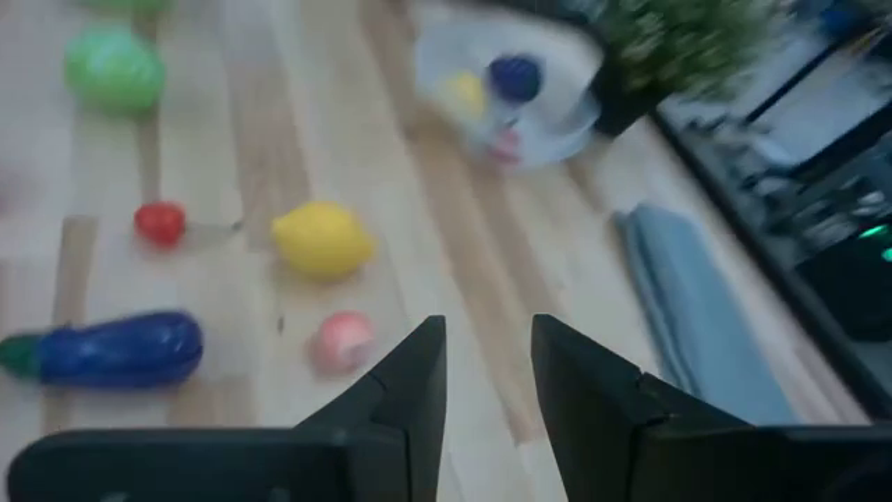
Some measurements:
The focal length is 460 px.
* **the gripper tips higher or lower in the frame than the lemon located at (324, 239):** lower
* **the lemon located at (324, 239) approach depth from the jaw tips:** 5.6 in
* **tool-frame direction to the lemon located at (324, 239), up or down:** down
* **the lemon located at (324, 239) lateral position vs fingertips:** left by 3.1 in
